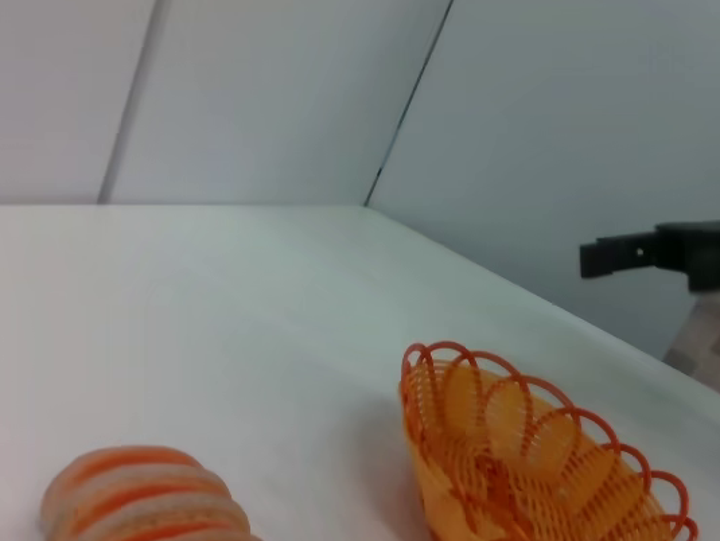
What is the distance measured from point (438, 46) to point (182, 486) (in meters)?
0.715

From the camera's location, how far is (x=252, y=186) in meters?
0.724

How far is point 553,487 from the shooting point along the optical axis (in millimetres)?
415

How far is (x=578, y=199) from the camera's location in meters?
0.862

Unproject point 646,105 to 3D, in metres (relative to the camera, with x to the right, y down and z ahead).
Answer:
(0.285, -0.164, 0.823)

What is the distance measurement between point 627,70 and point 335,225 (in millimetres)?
329

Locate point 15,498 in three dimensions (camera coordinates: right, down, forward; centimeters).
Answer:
(-11.4, 7.6, 27.4)

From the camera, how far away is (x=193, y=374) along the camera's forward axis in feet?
1.318

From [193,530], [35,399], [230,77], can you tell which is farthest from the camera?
[230,77]

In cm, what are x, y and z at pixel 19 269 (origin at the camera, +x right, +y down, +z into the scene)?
(-17.7, 0.0, 43.3)

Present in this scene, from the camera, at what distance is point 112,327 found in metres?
0.415

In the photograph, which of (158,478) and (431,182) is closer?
(158,478)

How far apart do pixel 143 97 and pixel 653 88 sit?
1.671 feet

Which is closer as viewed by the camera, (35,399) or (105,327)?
(35,399)

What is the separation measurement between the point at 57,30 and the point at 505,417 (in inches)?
13.15

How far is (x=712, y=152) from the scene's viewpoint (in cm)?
81.3

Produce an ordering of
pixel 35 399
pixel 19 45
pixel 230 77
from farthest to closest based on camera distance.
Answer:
1. pixel 230 77
2. pixel 19 45
3. pixel 35 399

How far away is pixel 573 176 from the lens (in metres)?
0.859

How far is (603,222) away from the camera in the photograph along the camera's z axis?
0.858m

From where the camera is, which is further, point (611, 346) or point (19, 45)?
point (611, 346)

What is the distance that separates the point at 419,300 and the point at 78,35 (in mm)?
325

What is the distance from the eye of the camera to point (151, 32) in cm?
53.9

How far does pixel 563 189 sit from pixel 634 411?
30.4 centimetres
